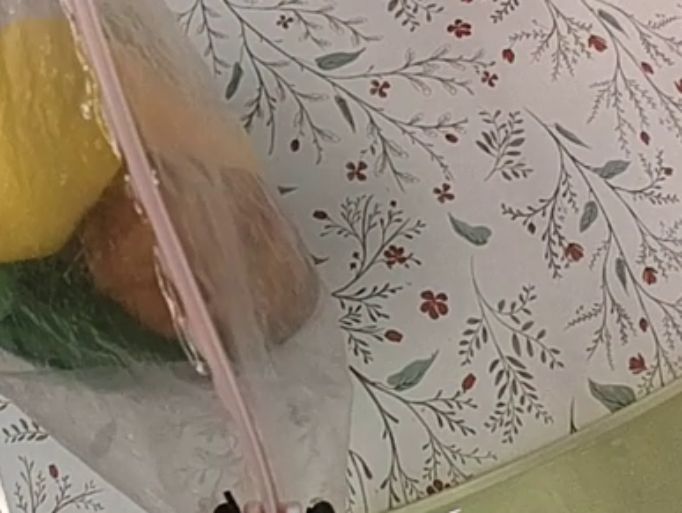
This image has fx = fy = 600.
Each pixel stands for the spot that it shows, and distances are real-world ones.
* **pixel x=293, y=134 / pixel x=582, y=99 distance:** 7.8 inches.
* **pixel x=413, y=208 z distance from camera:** 13.9 inches.
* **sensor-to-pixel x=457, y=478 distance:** 12.1 inches.
